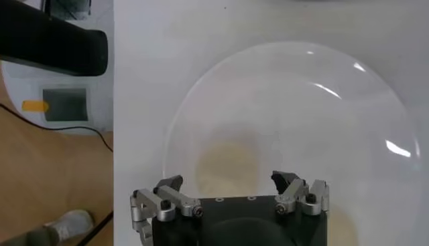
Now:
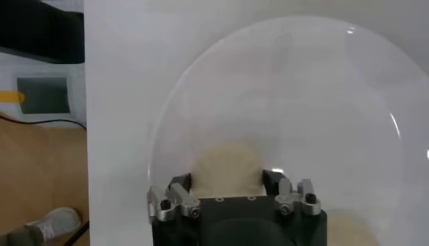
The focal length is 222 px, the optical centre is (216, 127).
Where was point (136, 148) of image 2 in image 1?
[152, 149]
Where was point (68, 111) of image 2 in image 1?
[86, 119]
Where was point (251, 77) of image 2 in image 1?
[248, 91]
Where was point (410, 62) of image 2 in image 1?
[383, 78]
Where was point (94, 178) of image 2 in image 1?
[117, 174]
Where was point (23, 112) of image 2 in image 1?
[47, 120]
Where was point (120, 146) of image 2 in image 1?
[139, 147]
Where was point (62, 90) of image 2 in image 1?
[81, 100]
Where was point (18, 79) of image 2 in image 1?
[44, 90]
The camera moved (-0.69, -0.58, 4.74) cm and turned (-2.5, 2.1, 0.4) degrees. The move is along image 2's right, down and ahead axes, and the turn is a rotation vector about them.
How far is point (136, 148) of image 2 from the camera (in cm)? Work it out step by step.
Match in image 1: (152, 149)
Lens distortion: small
Corrected for the turn = (152, 149) rotated by (2.5, -2.1, -0.4) degrees = (143, 140)
Parallax in y = 140 - 148 = -8 px, too small to triangulate
Estimated depth ≈ 23.7 cm
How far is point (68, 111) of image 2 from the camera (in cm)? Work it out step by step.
Match in image 1: (86, 119)
Lens distortion: small
Corrected for the turn = (86, 119) rotated by (2.5, -2.1, -0.4) degrees = (74, 110)
Parallax in x = 74 - 68 = 6 px, too small to triangulate
Estimated depth ≈ 72.4 cm
